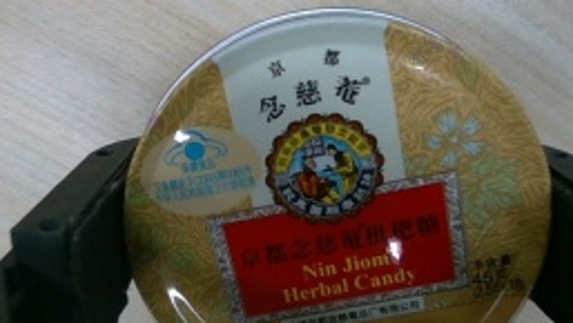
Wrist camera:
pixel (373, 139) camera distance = 7 cm
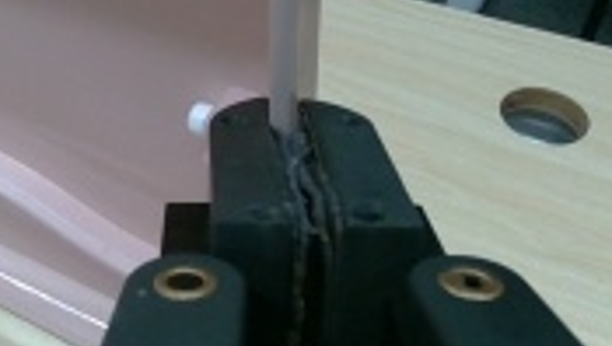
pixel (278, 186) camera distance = 8 cm
